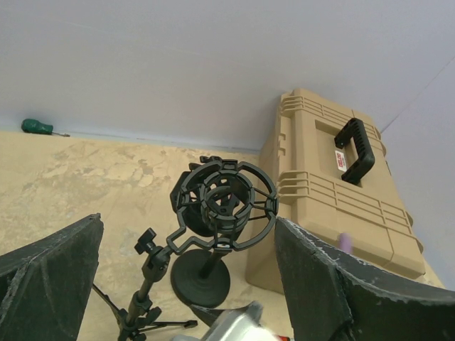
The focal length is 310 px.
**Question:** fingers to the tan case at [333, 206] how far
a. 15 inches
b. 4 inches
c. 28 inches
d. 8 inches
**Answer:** a

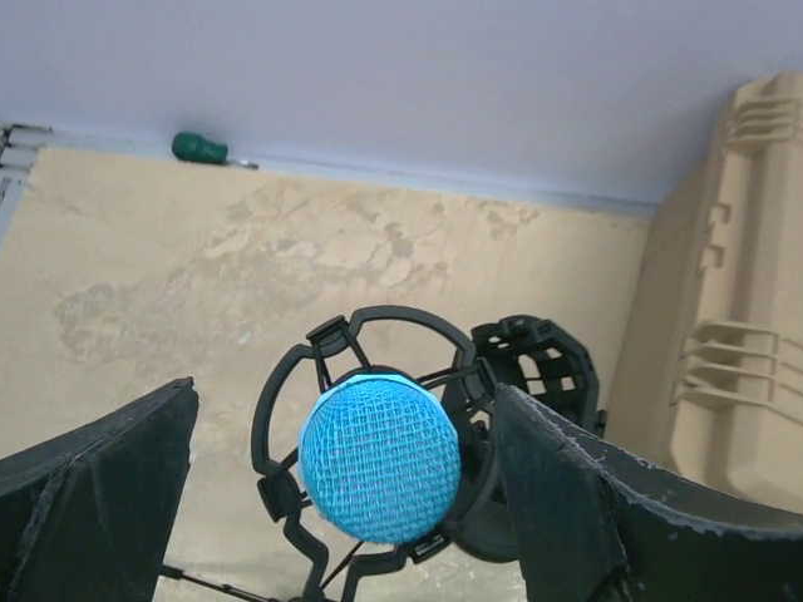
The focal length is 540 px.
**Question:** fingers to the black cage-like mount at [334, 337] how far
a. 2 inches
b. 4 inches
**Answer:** a

